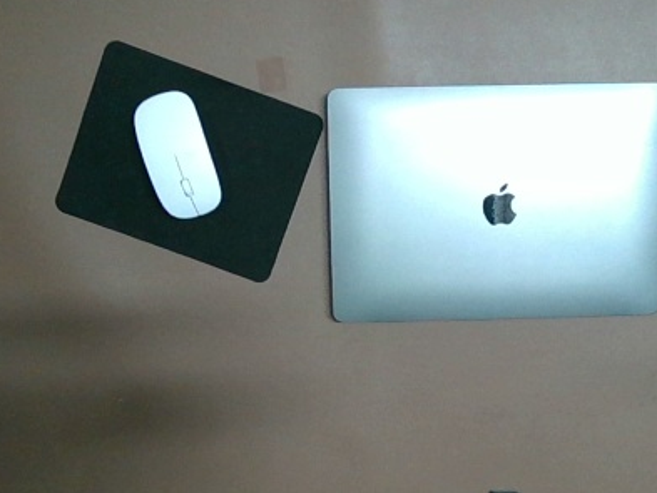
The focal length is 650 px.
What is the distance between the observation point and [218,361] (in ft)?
2.000

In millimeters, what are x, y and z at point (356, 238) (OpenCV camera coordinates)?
(26, -7, 590)

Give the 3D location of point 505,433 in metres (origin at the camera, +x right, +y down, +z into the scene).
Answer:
(0.170, 0.179, 0.611)

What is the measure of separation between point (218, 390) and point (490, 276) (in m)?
0.276

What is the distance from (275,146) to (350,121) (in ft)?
0.234

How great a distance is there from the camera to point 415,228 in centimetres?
58.8

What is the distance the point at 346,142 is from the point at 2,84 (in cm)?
31.5

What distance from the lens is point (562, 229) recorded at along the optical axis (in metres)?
0.586

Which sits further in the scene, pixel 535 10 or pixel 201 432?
pixel 201 432

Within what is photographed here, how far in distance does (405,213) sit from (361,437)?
217mm

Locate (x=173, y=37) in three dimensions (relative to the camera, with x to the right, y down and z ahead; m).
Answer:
(-0.138, -0.186, 0.583)

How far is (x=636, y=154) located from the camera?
579mm

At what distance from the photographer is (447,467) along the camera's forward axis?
615 millimetres

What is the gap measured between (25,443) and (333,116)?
42.7 cm

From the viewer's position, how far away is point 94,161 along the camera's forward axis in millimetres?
594

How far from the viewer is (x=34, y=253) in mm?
604

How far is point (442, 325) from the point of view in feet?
1.975

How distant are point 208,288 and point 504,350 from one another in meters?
0.283

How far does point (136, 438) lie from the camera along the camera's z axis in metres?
0.618
